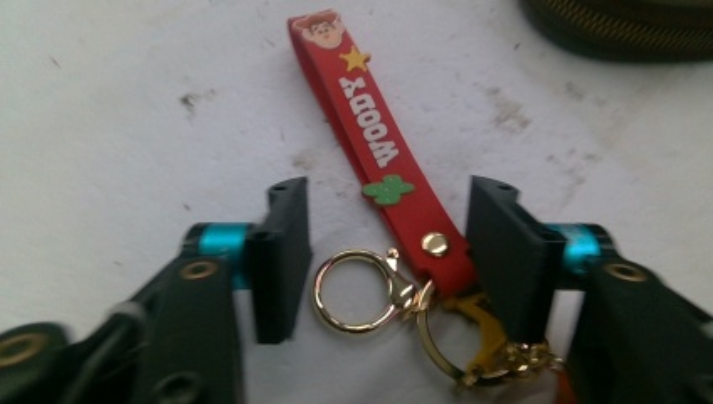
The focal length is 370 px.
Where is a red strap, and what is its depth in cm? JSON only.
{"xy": [333, 61], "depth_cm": 12.4}
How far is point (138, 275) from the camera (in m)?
0.105
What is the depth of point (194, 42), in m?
0.149
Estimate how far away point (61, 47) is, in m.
0.147
